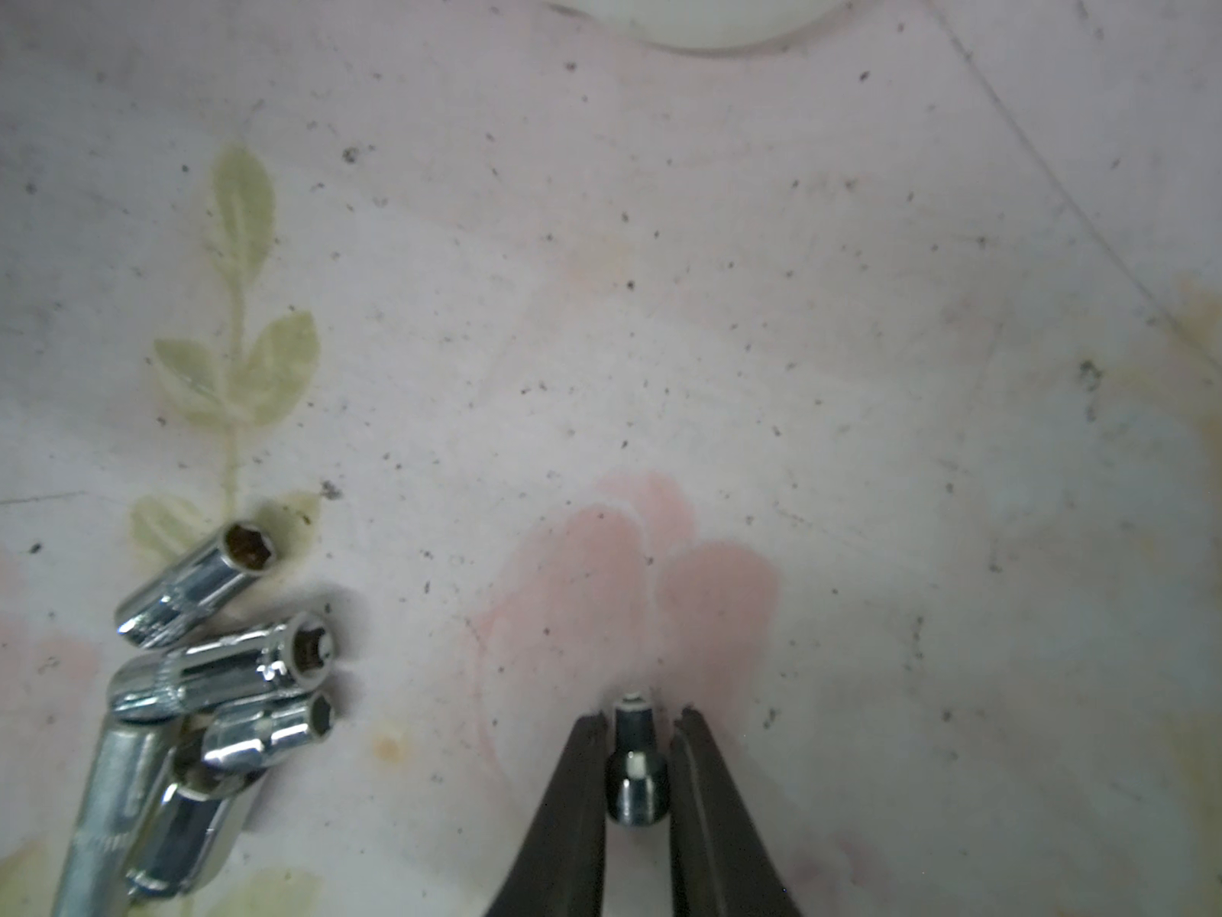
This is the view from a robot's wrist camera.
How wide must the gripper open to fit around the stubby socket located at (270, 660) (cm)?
1.1 cm
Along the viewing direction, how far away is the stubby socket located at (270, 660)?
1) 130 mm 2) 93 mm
2
